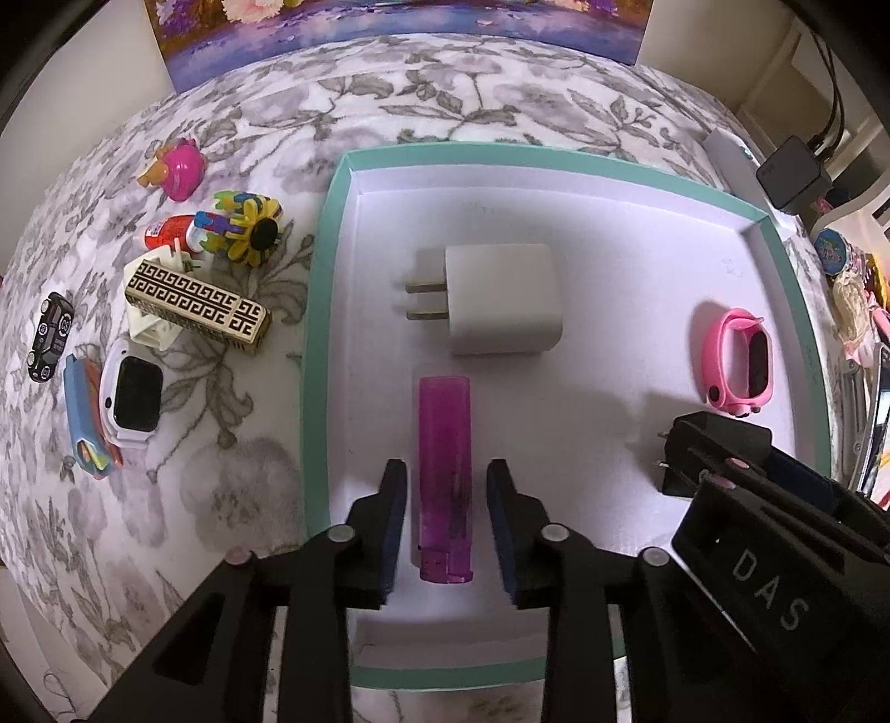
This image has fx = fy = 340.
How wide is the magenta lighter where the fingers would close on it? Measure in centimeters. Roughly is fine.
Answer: 2 centimetres
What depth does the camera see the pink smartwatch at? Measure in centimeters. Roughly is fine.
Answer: 14 centimetres
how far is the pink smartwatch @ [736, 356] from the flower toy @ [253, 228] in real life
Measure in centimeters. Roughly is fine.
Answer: 27 centimetres
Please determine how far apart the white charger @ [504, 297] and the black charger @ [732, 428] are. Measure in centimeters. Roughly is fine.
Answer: 11 centimetres
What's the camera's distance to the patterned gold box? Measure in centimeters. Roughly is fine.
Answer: 12 centimetres
